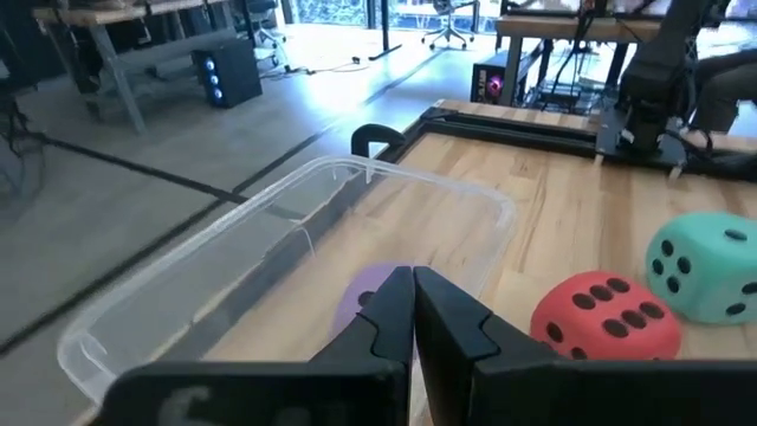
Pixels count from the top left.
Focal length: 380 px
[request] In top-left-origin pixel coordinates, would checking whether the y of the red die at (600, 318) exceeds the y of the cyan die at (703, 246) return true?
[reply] Yes.
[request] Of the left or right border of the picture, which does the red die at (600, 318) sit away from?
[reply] Left.
